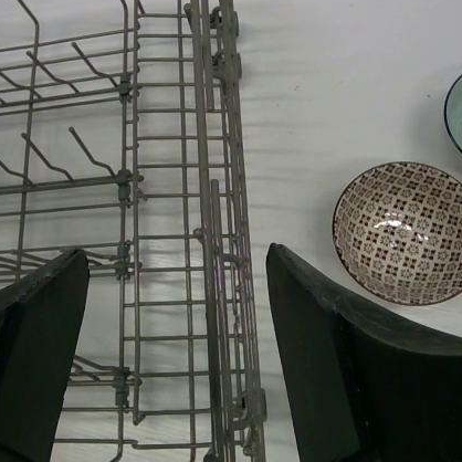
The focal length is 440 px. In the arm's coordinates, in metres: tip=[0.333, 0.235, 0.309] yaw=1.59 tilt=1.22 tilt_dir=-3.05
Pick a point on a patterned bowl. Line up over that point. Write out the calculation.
Patterned bowl: pixel (409, 227)
Going straight down, the gripper lands at: (245, 315)
Offset right in the image ~ 0.152 m
Offset up in the image ~ 0.073 m
Image right, in the arm's axes = (cos(yaw), sin(yaw)) = (cos(1.59), sin(1.59)) = (-0.019, 1.000)
Image up, in the arm's axes = (-sin(yaw), cos(yaw)) = (-1.000, -0.019)
Move = offset right * image right + offset up * image up = 0.152 * (-0.019, 1.000) + 0.073 * (-1.000, -0.019) = (-0.076, 0.151) m
New position = tip + move = (0.333, 0.235) + (-0.076, 0.151) = (0.257, 0.386) m
Length of the move = sqrt((-0.076)**2 + 0.151**2) = 0.169 m
Already lined up (within 0.02 m)? 0.169 >= 0.02, so no
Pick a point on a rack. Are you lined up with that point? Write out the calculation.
Rack: pixel (71, 116)
Going straight down, the gripper lands at: (245, 315)
Offset right in the image ~ -0.176 m
Offset up in the image ~ 0.214 m
Image right, in the arm's axes = (cos(yaw), sin(yaw)) = (cos(1.59), sin(1.59)) = (-0.019, 1.000)
Image up, in the arm's axes = (-sin(yaw), cos(yaw)) = (-1.000, -0.019)
Move = offset right * image right + offset up * image up = -0.176 * (-0.019, 1.000) + 0.214 * (-1.000, -0.019) = (-0.211, -0.180) m
New position = tip + move = (0.333, 0.235) + (-0.211, -0.180) = (0.122, 0.055) m
Length of the move = sqrt((-0.211)**2 + (-0.180)**2) = 0.277 m
Lined up (within 0.02 m)? 0.277 >= 0.02, so no
